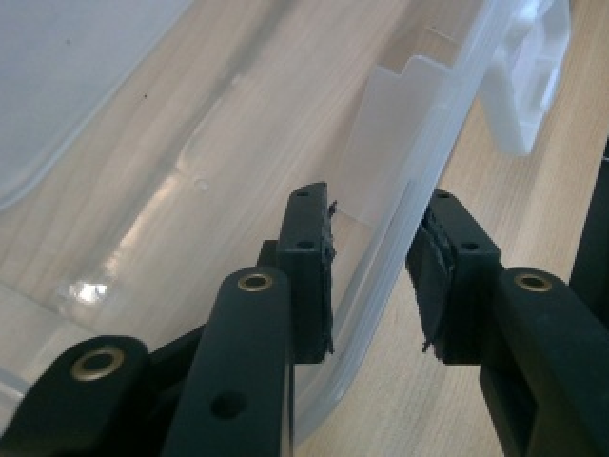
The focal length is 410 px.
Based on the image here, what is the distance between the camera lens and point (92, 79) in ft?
0.65

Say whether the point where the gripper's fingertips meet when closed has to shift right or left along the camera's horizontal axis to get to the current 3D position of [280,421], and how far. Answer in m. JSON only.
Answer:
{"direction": "left", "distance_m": 0.017}

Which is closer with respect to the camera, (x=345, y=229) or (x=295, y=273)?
(x=295, y=273)

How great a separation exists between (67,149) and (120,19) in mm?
74

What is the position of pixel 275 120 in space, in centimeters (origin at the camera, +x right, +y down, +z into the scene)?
(-1.4, -5.1, 20.0)

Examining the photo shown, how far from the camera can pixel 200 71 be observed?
20.5 cm

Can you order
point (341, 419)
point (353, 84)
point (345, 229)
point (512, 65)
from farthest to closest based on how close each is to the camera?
point (353, 84) > point (345, 229) > point (341, 419) > point (512, 65)

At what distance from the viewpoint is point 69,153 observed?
0.613 feet

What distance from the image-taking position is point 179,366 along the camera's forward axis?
0.07 metres

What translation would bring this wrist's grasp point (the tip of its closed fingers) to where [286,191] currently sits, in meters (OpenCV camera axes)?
(-0.022, -0.012, 0.082)

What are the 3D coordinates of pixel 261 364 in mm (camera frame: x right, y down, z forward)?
(-6, 19, 59)

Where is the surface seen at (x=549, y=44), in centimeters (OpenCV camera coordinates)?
(9.5, -7.2, 15.3)

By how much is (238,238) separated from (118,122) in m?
0.08

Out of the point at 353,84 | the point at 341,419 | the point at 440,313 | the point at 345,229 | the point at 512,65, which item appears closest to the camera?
the point at 440,313

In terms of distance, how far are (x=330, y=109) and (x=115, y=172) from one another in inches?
4.03

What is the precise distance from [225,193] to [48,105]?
89 mm

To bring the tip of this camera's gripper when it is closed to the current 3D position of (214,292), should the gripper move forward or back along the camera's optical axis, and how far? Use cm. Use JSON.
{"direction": "forward", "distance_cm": 6.5}

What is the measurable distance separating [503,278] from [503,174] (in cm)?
14.5

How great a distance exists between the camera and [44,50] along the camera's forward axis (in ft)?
0.66

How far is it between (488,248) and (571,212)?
0.501 ft

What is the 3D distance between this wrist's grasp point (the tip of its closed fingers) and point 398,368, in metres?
0.09

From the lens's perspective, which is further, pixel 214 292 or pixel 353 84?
pixel 353 84

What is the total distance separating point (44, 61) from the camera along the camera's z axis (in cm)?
20.1

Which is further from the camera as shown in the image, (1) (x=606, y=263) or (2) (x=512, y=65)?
(1) (x=606, y=263)

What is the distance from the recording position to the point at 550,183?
0.20 meters

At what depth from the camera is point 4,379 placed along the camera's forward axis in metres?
0.16

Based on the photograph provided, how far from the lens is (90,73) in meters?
0.20
